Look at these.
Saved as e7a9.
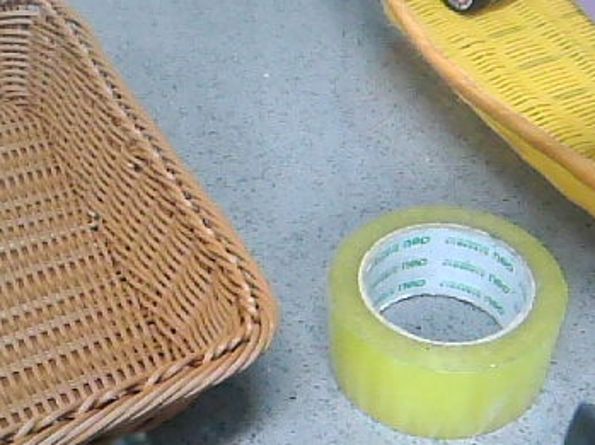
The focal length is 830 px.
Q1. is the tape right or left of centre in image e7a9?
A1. right

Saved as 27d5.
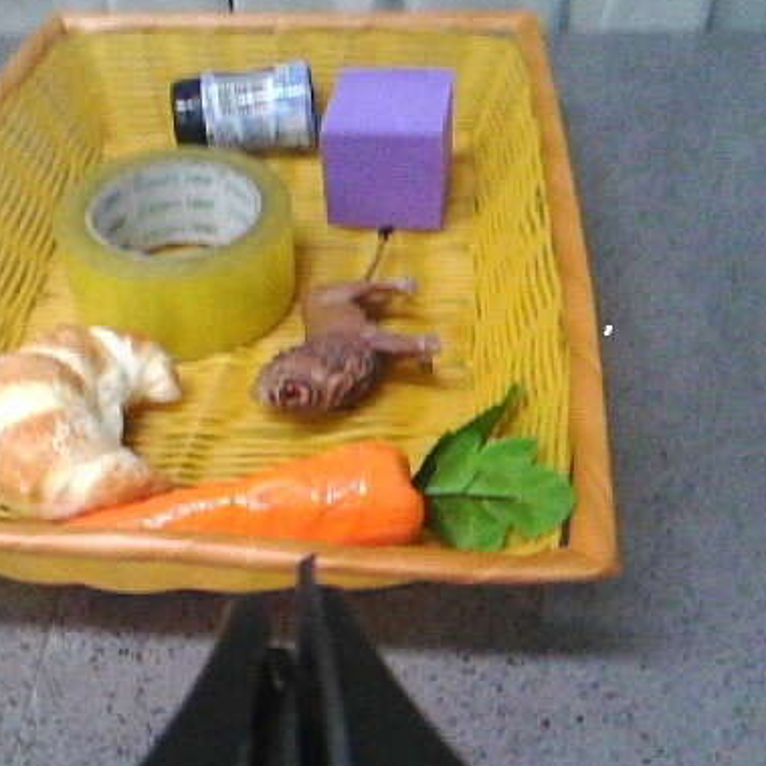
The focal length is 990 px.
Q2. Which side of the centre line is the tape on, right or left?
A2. left

